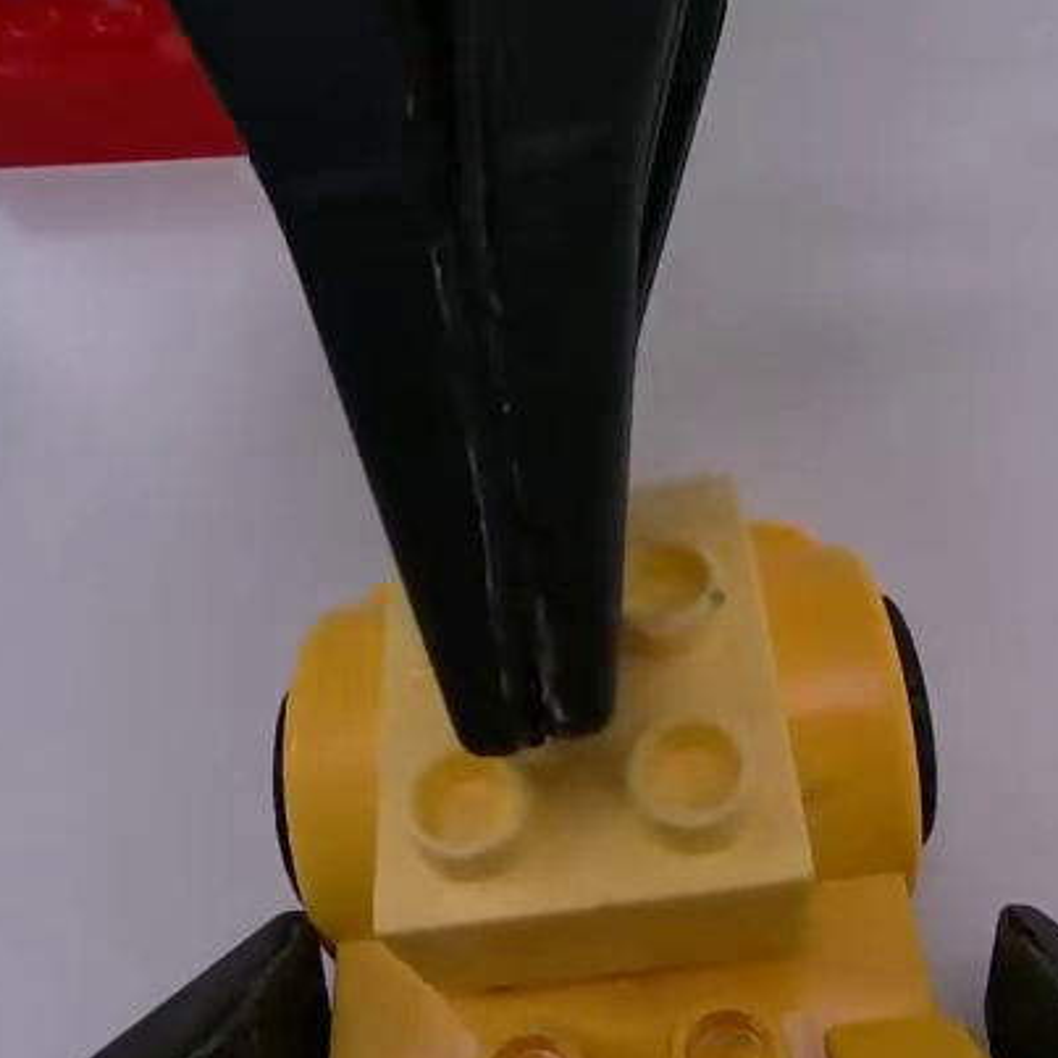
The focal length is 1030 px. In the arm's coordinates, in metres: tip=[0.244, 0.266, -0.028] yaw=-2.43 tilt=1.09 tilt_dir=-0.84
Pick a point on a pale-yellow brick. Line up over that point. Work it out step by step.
Pale-yellow brick: pixel (668, 699)
Where the gripper would land: (664, 972)
Error right in the picture ≈ 0.002 m
Error up in the picture ≈ 0.013 m
Picture right, in the arm's axes = (cos(yaw), sin(yaw)) = (cos(-2.43), sin(-2.43)) = (-0.757, -0.653)
Picture up, in the arm's axes = (-sin(yaw), cos(yaw)) = (0.653, -0.757)
Move = error right × picture right + error up × picture up = 0.002 × (-0.757, -0.653) + 0.013 × (0.653, -0.757) = (0.007, -0.011) m
Target = tip + move = (0.244, 0.266) + (0.007, -0.011) = (0.251, 0.255) m
Length of the move = √(0.007² + (-0.011)²) = 0.013 m
Lined up before the move (within 0.02 m)? 0.013 < 0.02, so yes
